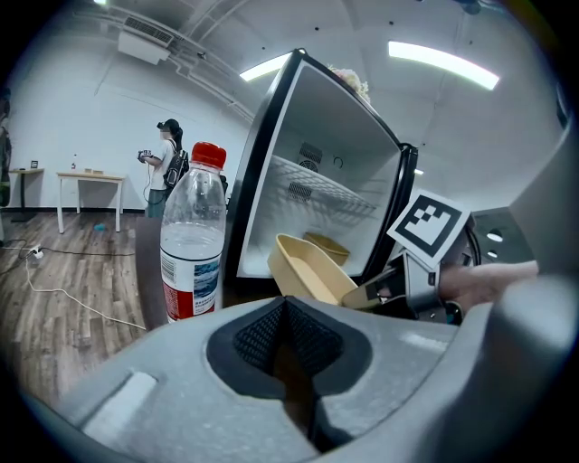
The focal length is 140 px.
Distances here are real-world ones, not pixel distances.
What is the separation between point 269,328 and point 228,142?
3463 millimetres

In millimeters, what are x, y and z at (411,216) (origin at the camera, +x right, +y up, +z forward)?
(129, 13, 112)

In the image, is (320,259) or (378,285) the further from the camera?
(320,259)

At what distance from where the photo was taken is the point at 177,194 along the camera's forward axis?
9.7cm

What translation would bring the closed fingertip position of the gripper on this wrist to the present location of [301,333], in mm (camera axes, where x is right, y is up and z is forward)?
(3, -18, -29)

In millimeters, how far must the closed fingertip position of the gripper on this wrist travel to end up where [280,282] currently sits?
80

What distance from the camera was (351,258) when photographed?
437 millimetres

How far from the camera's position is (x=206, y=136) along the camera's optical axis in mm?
2332

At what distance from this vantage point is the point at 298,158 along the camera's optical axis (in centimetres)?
41.9

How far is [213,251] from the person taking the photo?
12.2 cm

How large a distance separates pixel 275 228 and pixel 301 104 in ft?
1.208

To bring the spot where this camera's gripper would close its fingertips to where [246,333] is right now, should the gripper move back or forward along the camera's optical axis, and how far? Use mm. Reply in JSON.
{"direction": "back", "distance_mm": 48}

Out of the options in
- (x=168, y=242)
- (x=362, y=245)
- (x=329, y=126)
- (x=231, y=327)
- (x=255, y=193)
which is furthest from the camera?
(x=362, y=245)

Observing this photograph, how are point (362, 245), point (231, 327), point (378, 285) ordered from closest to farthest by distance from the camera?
point (231, 327) < point (378, 285) < point (362, 245)

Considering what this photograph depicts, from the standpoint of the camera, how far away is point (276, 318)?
3.49 inches

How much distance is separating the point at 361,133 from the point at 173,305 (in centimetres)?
53.2

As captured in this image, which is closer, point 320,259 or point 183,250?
point 183,250

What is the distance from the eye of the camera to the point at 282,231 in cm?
47.9

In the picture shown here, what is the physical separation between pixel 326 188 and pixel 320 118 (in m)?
0.198

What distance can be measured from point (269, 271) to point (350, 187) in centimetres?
42.9

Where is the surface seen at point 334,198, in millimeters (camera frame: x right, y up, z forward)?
(195, 125, 527)

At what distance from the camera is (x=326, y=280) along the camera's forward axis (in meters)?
0.234

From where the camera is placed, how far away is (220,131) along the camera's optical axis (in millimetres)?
2438

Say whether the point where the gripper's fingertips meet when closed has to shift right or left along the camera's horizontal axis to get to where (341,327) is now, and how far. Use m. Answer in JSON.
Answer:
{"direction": "right", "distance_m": 0.022}

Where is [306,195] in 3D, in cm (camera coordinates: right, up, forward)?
(7.2, 12.1, 47.9)

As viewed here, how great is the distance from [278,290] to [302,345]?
221 mm

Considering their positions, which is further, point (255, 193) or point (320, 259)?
point (320, 259)
